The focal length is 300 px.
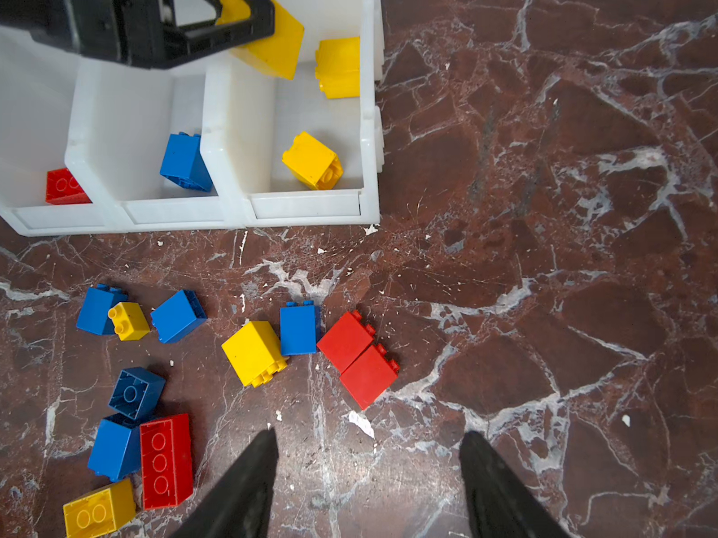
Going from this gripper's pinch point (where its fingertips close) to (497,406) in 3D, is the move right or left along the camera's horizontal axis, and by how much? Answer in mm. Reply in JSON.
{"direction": "right", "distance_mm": 109}

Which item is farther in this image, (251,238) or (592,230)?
(251,238)

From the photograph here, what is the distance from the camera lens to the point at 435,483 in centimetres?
24.1

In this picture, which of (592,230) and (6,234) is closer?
(592,230)

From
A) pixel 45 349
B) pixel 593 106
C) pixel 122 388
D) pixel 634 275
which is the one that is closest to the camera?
pixel 634 275

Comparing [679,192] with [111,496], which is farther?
[111,496]

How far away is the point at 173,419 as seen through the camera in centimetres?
26.6

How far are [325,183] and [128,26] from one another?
0.161 metres

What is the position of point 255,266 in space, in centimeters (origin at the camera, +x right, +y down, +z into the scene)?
(-10.0, -0.2, 29.5)

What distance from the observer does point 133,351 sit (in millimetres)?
306

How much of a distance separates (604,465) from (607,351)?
0.079 metres

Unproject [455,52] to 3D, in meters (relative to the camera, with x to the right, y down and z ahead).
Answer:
(0.094, -0.195, 0.290)

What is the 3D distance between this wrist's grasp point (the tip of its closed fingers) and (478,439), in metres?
0.033

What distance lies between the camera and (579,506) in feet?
0.726

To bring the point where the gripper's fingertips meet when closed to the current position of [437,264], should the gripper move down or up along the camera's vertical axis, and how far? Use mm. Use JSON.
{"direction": "up", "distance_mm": 54}

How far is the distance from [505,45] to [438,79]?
6.8 centimetres

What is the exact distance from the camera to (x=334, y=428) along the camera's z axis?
26.1cm

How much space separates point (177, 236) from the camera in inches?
12.39

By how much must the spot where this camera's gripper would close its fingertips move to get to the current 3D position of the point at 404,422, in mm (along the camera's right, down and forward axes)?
(35, 69, 157)

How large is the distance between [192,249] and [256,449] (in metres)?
0.273

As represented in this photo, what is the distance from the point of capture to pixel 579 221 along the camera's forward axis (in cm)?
24.9

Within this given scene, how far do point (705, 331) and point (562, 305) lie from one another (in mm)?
100

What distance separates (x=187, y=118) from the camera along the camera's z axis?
32.9 centimetres

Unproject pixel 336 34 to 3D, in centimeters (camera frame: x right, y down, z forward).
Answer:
(-2.0, -20.4, 28.3)

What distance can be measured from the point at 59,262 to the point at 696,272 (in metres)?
0.598

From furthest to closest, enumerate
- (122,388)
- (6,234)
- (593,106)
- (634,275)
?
(6,234), (122,388), (593,106), (634,275)

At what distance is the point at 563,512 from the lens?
0.730ft
